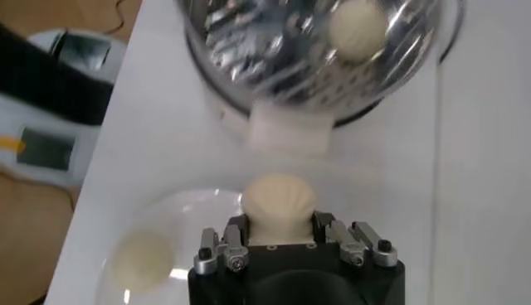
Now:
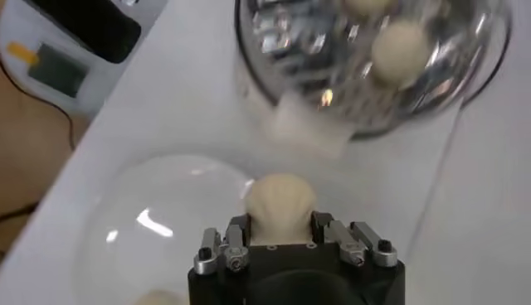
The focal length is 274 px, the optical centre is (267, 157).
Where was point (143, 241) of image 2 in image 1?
[161, 292]
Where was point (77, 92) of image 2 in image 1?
[68, 164]
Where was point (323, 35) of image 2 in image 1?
[279, 35]
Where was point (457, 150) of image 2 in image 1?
[448, 109]
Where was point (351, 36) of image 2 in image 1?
[305, 27]
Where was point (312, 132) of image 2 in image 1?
[291, 130]
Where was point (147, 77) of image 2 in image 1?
[123, 128]
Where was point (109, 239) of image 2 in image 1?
[125, 301]
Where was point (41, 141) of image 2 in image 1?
[47, 222]
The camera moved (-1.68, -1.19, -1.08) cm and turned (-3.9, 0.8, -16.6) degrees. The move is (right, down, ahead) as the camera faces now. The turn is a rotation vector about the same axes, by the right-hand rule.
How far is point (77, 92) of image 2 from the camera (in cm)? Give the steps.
In image 1: (68, 164)
Lens distortion: small
Corrected for the turn = (68, 164) rotated by (3.9, -0.8, 16.6) degrees = (70, 87)
Parallax in x = 70 - 77 = -7 px, too small to triangulate
Depth ≈ 87.6 cm
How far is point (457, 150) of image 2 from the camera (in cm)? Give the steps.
In image 1: (448, 109)
Lens distortion: small
Corrected for the turn = (448, 109) rotated by (3.9, -0.8, 16.6) degrees = (453, 144)
Parallax in y = 144 - 150 = -6 px, too small to triangulate
Depth ≈ 55.5 cm
